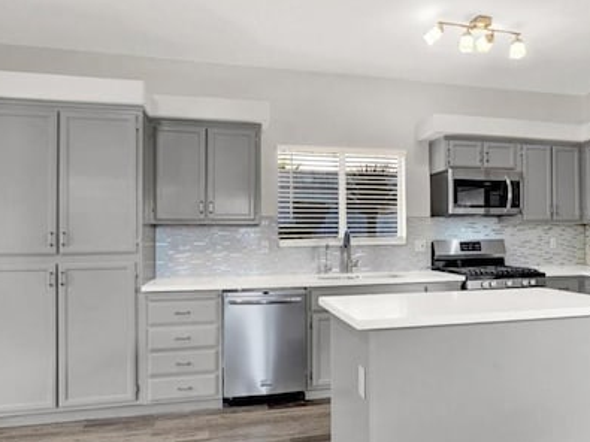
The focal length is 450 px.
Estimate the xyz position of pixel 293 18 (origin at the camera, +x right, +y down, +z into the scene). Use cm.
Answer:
(0, -146, 331)

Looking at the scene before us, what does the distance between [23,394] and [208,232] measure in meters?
1.78

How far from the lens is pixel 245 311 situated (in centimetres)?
353

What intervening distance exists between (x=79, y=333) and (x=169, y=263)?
37.2 inches

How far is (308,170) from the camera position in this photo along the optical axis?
434 cm

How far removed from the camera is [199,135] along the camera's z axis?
3877mm

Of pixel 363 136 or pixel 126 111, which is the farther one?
pixel 363 136

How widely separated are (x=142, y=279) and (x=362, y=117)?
2507mm

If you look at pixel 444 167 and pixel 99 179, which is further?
pixel 444 167

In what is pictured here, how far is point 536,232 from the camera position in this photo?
15.5 ft

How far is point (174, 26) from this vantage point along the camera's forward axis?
351 centimetres

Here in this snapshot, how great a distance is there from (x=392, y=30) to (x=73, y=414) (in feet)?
12.1

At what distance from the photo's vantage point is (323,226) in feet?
14.3

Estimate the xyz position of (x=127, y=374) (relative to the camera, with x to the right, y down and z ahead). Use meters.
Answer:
(-1.21, 1.12, 3.40)

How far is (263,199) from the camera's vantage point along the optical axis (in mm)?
4257

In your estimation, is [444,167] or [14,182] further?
[444,167]

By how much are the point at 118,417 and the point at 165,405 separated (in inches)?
12.8

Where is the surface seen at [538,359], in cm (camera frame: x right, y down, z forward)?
(105, 59, 183)

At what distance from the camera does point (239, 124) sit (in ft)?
12.9

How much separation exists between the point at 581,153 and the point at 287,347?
361 centimetres

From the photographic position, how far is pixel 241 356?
3.52 meters
